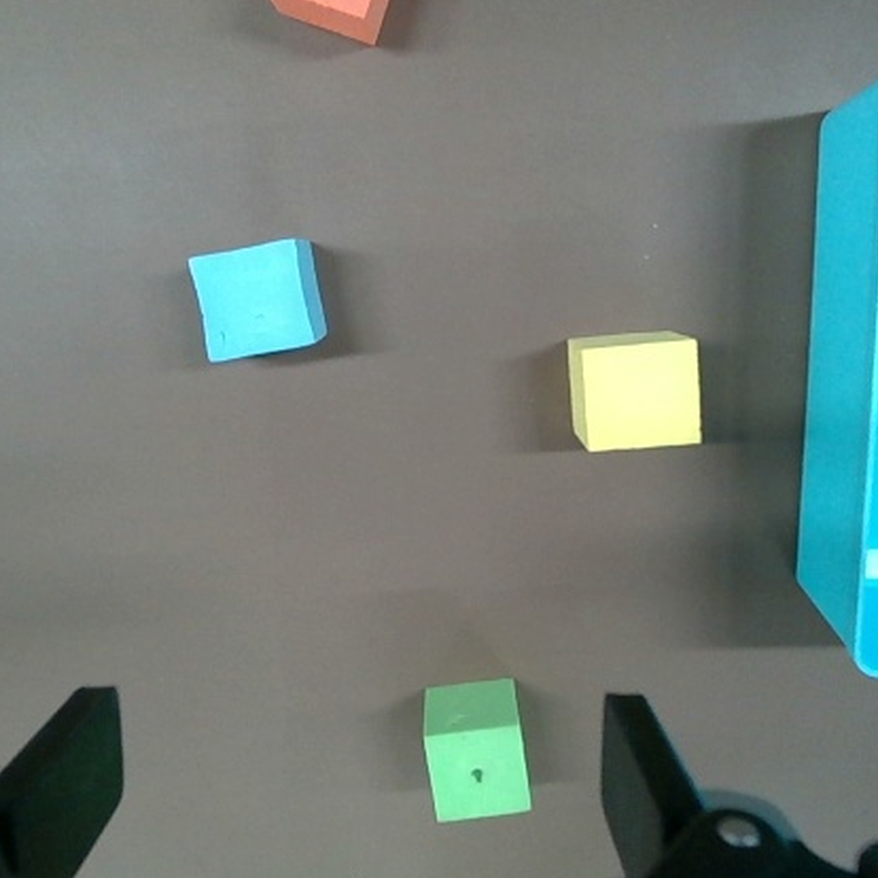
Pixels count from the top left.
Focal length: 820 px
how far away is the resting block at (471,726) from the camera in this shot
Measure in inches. 20.3
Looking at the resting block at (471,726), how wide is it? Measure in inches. 2.4
